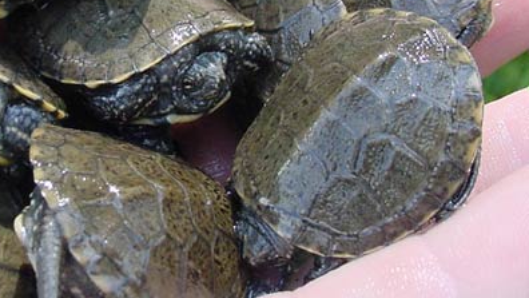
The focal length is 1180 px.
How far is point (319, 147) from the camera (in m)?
0.121
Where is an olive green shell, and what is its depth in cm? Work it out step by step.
Location: (364, 135)
Edge pixels: (270, 226), (457, 42)
Apparent size = √((457 - 270)² + (226 - 42)²) = 262 px
Real size ≈ 2.7 cm
Depth = focal length · real size / apparent size = 1180 · 2.7 / 262 = 12.2 cm
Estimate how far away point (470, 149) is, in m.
0.120
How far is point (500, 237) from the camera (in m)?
0.108
